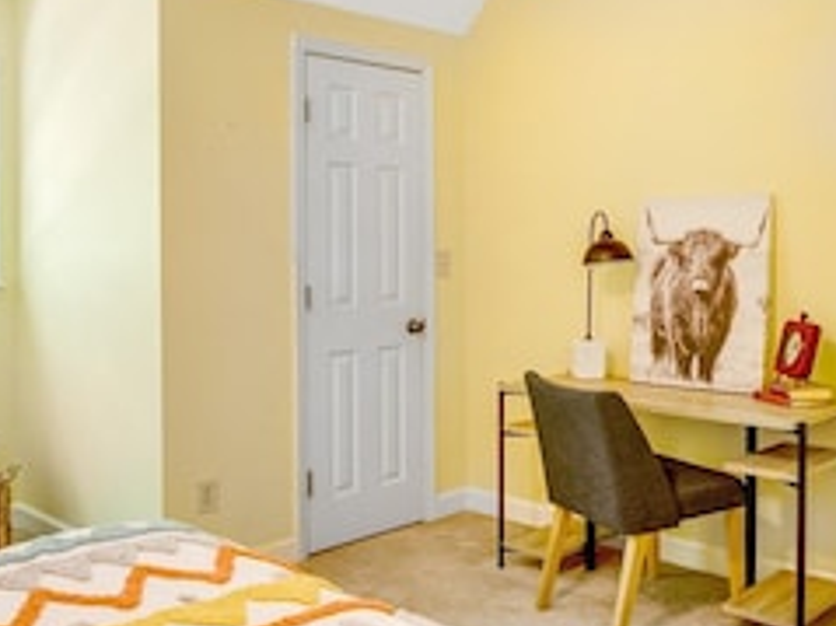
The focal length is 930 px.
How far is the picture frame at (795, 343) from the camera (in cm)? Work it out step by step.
Opposite edges: (805, 311), (786, 381)
Actual span ≈ 24.7 cm
Apparent span = sqrt((805 - 786)^2 + (381 - 311)^2) = 73 px
Depth = focal length * actual span / apparent span = 930 * 24.7 / 73 = 314.7 cm
